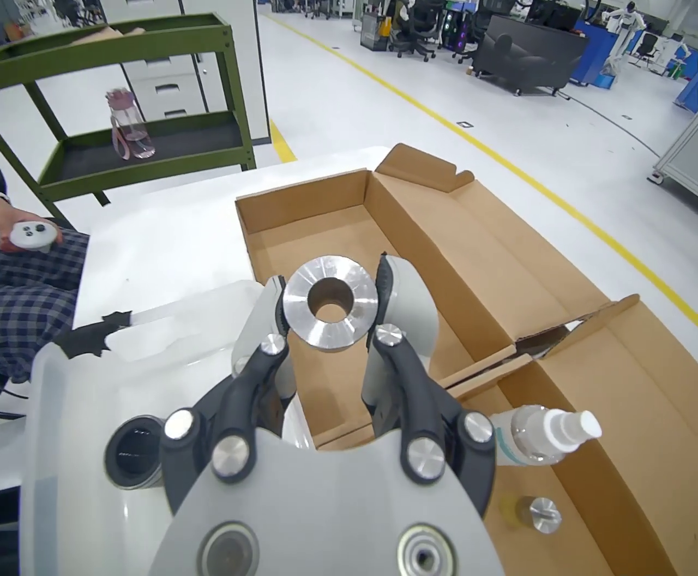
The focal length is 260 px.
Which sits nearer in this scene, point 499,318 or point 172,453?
point 172,453

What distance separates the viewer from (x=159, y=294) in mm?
354

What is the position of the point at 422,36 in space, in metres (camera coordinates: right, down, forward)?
(1.135, -3.218, 3.229)

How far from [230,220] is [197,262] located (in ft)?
0.311

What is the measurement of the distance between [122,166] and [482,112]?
2.870m

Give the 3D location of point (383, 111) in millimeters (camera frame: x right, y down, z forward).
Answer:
(399, -1468, 2221)

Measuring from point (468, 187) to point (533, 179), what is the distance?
1.674m

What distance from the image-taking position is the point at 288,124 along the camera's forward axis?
1976mm

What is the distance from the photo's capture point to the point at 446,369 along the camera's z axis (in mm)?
293

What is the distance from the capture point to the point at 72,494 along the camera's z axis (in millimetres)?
219

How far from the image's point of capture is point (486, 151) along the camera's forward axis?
6.179 ft

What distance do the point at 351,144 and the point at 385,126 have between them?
0.445 metres

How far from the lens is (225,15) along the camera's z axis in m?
1.257

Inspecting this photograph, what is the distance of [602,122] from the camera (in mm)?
2583

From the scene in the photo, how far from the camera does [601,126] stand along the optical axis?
2.489m

